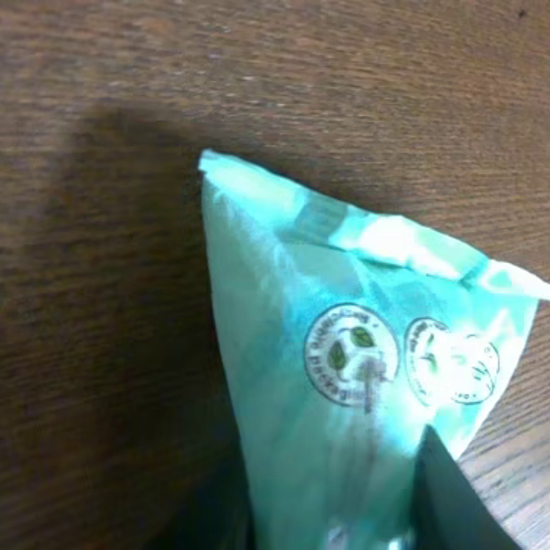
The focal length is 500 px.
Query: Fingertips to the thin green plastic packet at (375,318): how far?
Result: About 36mm.
